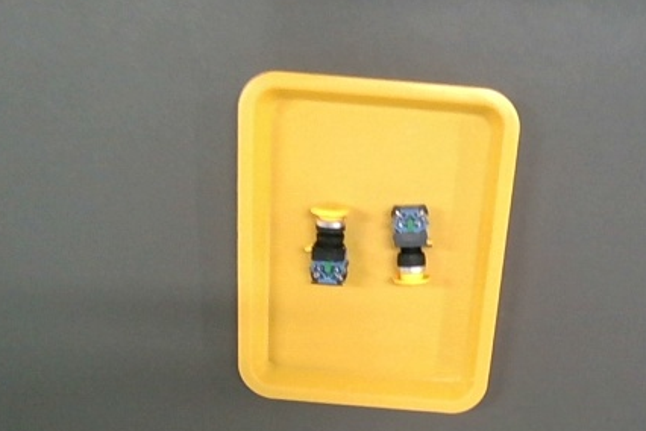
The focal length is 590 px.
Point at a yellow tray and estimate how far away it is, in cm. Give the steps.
Location: (367, 146)
Opposite edges: (355, 403), (381, 81)
Size in pixels = √((381 - 355)² + (403 - 81)²) = 323 px
Physical size ≈ 33.3 cm
Distance from the camera = focal length · physical size / size in pixels = 590 · 33.3 / 323 = 60.8 cm
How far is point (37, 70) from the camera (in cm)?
57.7
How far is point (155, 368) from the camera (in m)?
0.66
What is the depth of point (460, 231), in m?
0.61
